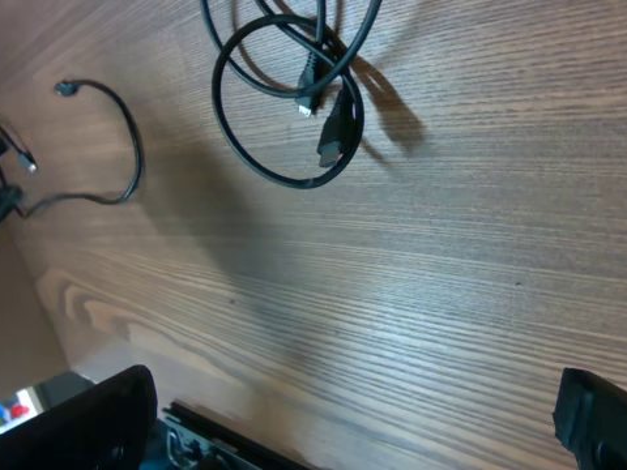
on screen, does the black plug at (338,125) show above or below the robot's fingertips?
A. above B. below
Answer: A
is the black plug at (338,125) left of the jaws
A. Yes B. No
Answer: A
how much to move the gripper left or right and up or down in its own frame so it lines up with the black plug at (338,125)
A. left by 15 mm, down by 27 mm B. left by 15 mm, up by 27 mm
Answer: B
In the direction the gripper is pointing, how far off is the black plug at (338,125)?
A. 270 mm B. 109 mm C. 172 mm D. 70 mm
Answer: C
